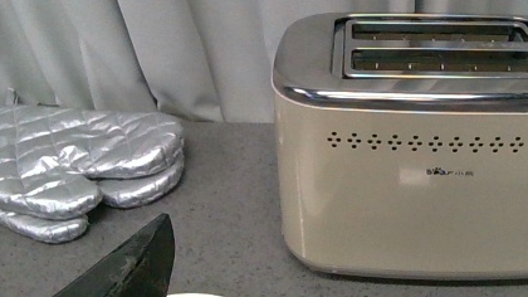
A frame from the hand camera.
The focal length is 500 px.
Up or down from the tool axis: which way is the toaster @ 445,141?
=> It's down.
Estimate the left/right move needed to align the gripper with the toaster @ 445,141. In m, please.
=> Just about 0.067m to the right.
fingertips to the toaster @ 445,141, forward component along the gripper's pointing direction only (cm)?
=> I'd say 20.0cm.
